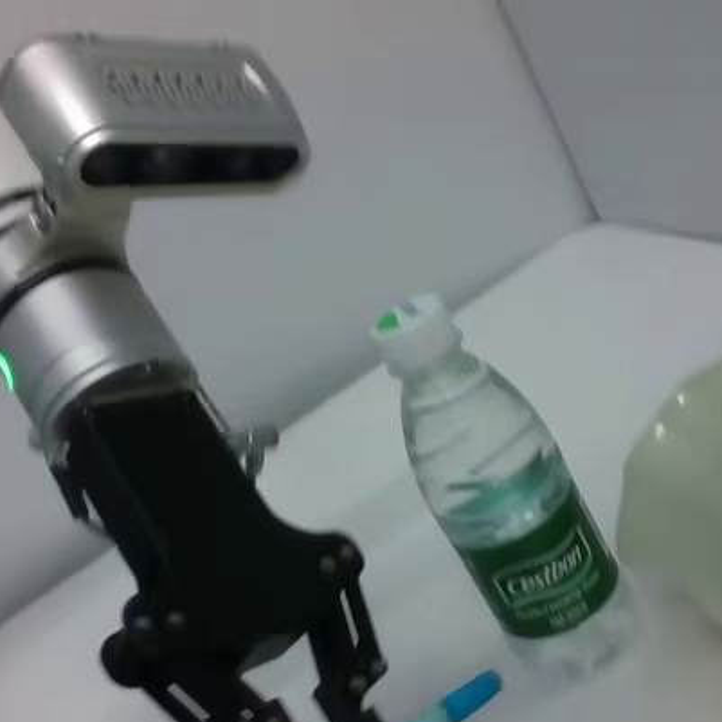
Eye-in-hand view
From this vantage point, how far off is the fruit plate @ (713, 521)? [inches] 19.2
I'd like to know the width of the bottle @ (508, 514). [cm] 5.9
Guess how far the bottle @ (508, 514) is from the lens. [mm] 435
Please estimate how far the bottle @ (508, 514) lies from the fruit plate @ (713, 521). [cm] 11.0
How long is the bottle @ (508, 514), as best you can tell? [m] 0.181
